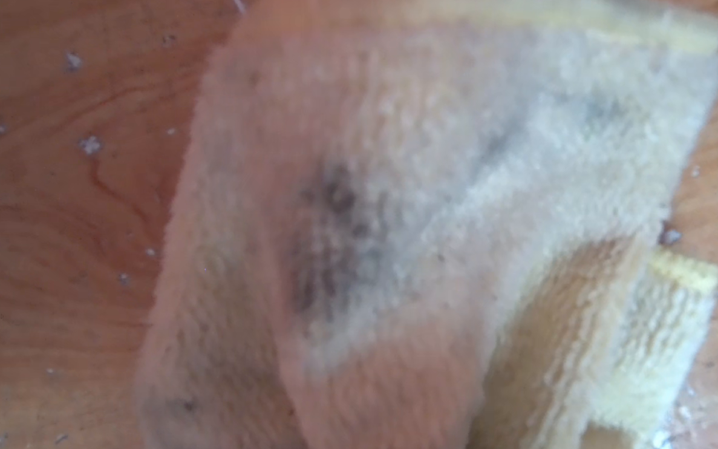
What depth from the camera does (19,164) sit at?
4.03 inches

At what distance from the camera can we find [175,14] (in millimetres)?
96

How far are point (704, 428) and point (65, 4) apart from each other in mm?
177

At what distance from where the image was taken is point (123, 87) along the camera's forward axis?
9.8cm

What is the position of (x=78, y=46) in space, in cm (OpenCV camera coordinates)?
(-6.2, -3.8, 9.8)

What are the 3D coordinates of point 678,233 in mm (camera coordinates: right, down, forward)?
(76, 2, 88)

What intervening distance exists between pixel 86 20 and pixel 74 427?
89 mm

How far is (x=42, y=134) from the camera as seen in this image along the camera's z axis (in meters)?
0.101

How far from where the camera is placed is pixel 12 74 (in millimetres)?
100

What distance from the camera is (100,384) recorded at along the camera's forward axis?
0.106m

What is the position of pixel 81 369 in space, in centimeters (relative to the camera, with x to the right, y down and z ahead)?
(-6.5, 3.2, 10.6)

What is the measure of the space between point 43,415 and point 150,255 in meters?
0.045

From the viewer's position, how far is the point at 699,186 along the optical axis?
3.43 inches

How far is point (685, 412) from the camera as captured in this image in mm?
92

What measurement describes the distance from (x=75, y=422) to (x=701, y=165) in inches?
6.31

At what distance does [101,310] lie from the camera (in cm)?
10.4
